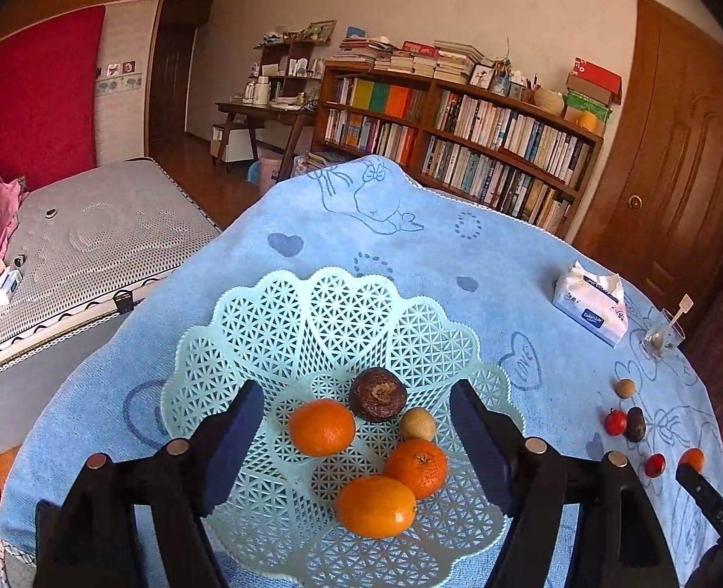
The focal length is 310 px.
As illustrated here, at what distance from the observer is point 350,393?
0.201m

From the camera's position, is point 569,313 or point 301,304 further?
point 569,313

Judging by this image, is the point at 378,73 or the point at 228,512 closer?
the point at 228,512

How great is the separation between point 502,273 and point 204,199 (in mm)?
2344

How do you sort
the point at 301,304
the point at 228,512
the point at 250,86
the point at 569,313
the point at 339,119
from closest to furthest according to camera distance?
the point at 228,512
the point at 301,304
the point at 569,313
the point at 339,119
the point at 250,86

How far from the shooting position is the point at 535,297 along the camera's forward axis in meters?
0.388

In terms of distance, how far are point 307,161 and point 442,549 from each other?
2.131m

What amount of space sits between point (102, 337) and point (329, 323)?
34.07 inches

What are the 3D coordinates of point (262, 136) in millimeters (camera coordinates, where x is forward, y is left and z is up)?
(2695, 978, 1585)

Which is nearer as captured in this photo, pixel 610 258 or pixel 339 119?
pixel 610 258

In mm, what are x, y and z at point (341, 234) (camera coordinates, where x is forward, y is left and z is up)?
(331, 22, 65)

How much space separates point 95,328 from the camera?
2.143 ft

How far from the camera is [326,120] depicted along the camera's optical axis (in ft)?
5.971

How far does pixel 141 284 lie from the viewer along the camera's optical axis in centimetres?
74.5

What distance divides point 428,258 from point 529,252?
22.2 centimetres

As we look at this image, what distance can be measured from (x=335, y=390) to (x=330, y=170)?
10.60 inches

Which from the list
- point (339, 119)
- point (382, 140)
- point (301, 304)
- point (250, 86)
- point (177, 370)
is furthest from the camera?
point (250, 86)

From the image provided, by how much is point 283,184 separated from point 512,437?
0.350 m

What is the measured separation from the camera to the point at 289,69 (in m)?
1.896

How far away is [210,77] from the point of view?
3179 mm

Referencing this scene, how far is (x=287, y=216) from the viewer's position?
30.5cm

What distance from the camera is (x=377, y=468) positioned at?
17.7 cm

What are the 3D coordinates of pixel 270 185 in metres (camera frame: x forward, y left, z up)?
(2.284, 0.719, 0.872)
